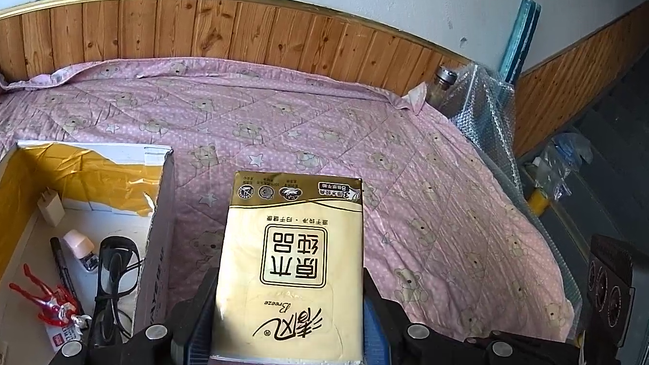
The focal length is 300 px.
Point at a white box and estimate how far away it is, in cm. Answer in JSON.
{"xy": [115, 189], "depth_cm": 33.6}
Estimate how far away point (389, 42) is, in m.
0.725
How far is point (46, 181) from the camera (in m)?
0.304
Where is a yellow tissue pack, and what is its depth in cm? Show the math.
Location: (291, 263)
Edges: (220, 265), (361, 272)
Apparent span = √((361 − 220)² + (272 − 265)²) = 141 px
Physical span ≈ 5.0 cm
Depth = focal length × physical span ÷ apparent span = 300 × 5.0 ÷ 141 = 10.6 cm
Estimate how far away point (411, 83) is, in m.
0.843
